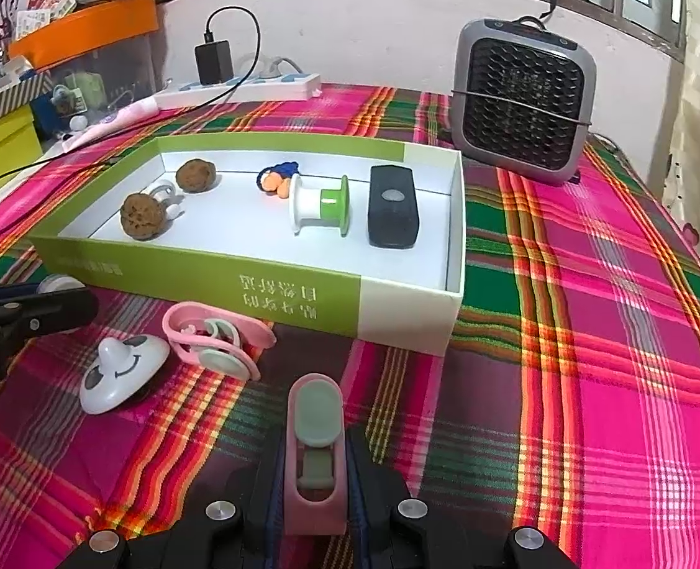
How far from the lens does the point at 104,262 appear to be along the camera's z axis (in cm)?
16.7

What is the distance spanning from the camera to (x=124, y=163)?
0.797 ft

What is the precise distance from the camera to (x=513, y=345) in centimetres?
16.2

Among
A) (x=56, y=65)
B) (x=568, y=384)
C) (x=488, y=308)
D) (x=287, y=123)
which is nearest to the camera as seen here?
(x=568, y=384)

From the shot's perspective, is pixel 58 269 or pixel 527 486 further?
pixel 58 269

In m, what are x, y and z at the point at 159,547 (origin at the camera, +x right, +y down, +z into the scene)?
(-0.039, 0.054, 0.058)

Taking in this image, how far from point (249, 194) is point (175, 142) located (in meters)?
0.09

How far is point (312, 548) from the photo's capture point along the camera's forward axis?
0.10 m

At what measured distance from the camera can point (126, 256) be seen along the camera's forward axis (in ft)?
0.52

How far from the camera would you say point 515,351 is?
160mm

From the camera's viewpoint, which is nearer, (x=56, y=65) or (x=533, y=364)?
(x=533, y=364)

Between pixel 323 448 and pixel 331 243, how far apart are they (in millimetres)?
129

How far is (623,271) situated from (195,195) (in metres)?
0.31

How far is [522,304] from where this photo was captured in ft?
0.60

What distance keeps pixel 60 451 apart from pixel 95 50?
0.61 meters

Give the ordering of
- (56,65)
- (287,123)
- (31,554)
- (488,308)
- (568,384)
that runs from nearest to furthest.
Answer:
(31,554) → (568,384) → (488,308) → (287,123) → (56,65)

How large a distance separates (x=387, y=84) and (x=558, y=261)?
48.2 cm

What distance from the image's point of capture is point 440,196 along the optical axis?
255 millimetres

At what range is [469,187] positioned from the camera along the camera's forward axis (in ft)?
0.90

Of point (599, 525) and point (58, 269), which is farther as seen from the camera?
point (58, 269)

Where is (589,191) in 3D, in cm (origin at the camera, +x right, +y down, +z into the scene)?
(22.7, -9.5, 30.3)

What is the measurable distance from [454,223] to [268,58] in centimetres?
55.7

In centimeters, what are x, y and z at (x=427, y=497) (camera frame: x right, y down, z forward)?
(2.8, 7.0, 11.2)
